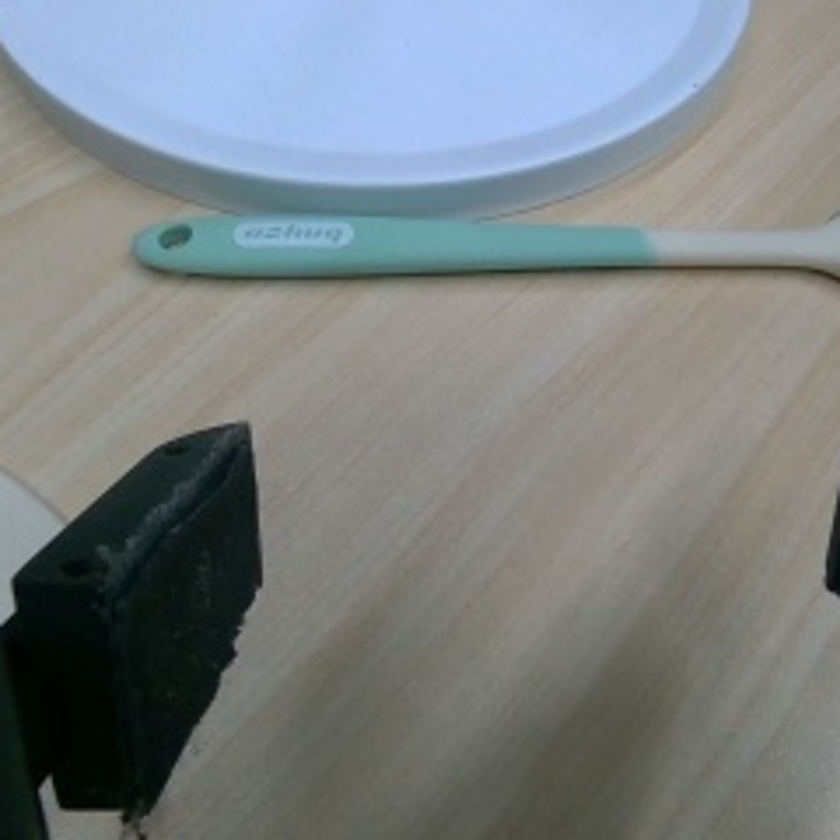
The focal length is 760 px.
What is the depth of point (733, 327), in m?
0.16
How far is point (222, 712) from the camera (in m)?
0.12
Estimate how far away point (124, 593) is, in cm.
6.6
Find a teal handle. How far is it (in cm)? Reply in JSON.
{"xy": [218, 246], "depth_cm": 15.6}
